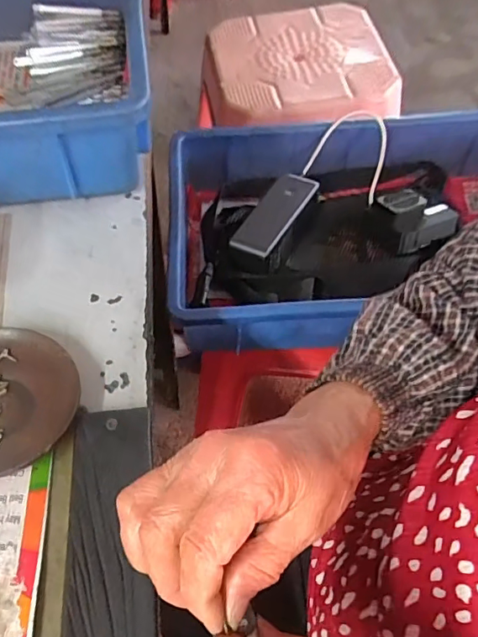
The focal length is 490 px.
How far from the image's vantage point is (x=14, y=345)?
33.8 cm

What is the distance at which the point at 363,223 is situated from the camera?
673mm

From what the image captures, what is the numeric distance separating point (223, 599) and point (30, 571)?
12.8cm

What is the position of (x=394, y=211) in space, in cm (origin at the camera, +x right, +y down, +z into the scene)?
(16.1, -9.9, 62.1)

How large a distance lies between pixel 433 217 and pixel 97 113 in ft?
1.28

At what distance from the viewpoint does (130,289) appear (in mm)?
392

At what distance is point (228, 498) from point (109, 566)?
0.370 feet

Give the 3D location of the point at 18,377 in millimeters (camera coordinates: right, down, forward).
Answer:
(-153, 42, 325)

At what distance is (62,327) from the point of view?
36.3 cm

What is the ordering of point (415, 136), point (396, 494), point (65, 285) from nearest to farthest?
point (396, 494), point (65, 285), point (415, 136)

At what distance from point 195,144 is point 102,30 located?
15.0 cm

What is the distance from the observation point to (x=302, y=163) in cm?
70.8

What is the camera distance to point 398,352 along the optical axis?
0.951ft

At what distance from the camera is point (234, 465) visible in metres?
0.19

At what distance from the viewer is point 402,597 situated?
251 millimetres

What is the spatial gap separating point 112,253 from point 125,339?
91 mm

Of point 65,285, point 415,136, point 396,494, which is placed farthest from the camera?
point 415,136

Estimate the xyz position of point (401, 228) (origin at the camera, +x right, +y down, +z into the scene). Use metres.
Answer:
(0.170, -0.080, 0.617)

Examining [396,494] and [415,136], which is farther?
[415,136]

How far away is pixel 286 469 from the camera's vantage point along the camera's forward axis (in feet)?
0.63

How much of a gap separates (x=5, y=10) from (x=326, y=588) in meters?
0.65

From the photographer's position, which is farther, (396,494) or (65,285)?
(65,285)
